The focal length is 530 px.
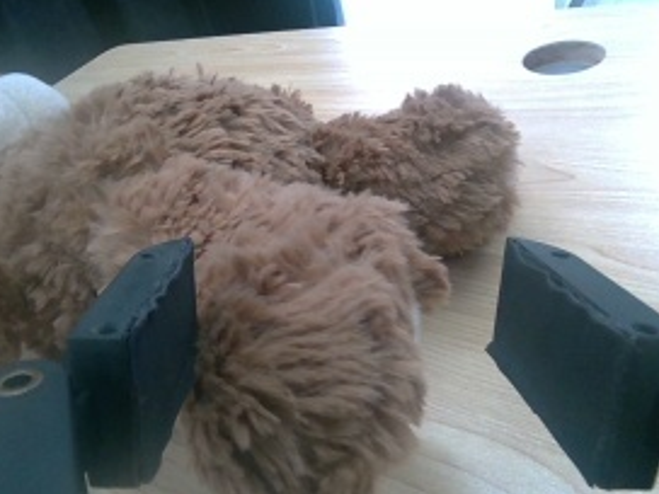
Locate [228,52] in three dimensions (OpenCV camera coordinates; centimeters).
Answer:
(-10.6, -20.5, 54.6)

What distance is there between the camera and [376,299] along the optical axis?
92 millimetres

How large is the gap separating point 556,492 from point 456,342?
0.063m

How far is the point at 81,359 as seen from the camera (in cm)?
6.6

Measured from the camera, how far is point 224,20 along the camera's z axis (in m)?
1.546

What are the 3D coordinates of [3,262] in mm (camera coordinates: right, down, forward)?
(-104, 5, 161)

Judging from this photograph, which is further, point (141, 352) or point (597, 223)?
point (597, 223)

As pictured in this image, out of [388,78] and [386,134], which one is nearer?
[386,134]

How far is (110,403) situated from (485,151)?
0.606ft

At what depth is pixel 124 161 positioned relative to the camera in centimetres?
16.7

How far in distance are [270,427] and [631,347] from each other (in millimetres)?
54

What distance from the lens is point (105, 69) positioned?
62.0 cm

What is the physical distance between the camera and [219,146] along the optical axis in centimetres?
17.8

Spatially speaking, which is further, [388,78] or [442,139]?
[388,78]

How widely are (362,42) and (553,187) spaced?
0.882 ft

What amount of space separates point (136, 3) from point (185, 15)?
0.462 ft

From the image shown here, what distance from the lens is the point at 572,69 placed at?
345mm

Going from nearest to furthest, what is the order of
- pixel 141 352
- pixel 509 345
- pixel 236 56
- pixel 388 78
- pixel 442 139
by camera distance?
pixel 141 352 → pixel 509 345 → pixel 442 139 → pixel 388 78 → pixel 236 56

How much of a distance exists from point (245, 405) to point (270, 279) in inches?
0.90

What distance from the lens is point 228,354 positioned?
92mm

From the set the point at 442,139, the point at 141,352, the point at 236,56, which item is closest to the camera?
the point at 141,352

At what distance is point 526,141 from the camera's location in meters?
0.298

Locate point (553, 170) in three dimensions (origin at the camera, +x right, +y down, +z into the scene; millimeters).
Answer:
(113, -39, 273)
